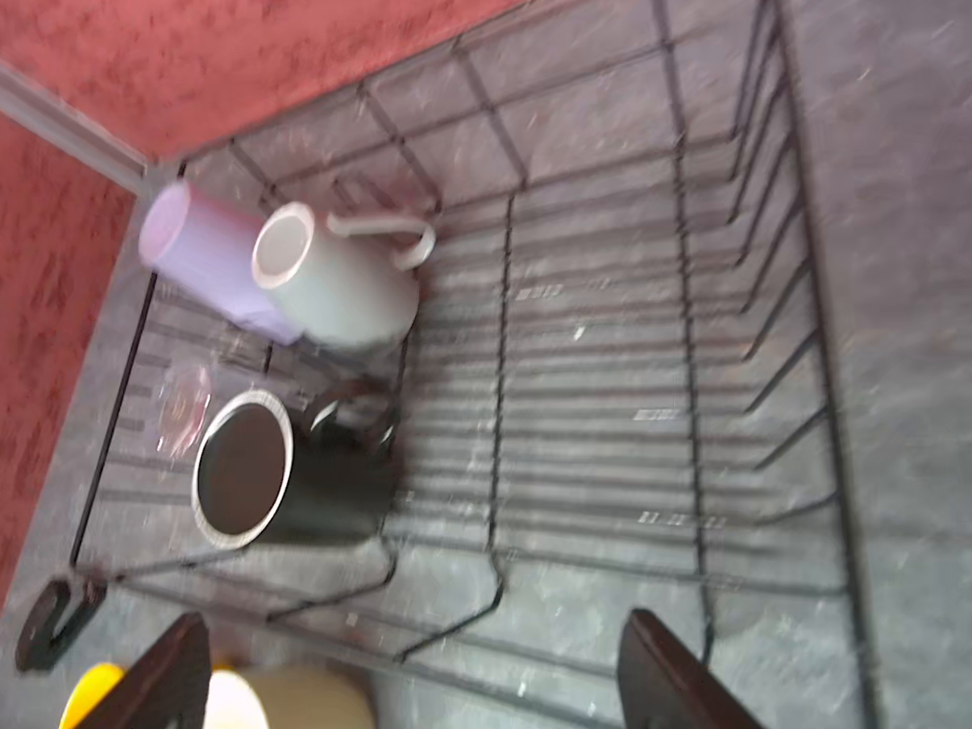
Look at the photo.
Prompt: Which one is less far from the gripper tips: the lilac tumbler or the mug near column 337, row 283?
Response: Measured against the lilac tumbler and the mug near column 337, row 283, the gripper tips sit closer to the mug.

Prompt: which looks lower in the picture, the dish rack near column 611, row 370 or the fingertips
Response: In the picture, the fingertips appear lower than the dish rack near column 611, row 370.

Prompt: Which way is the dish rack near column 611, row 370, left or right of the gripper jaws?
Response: The lateral correction needed for the dish rack is to the right.

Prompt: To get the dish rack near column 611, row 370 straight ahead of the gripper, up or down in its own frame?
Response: To aim directly at the dish rack near column 611, row 370, the end effector must shift, in its own frame, down.

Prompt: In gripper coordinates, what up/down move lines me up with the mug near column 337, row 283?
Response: For the arm to point straight at the mug near column 337, row 283, its up/down shift in the tool frame is 3.5 centimetres down.

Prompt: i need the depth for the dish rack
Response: The distance between the lens and the dish rack is 33.5 centimetres.

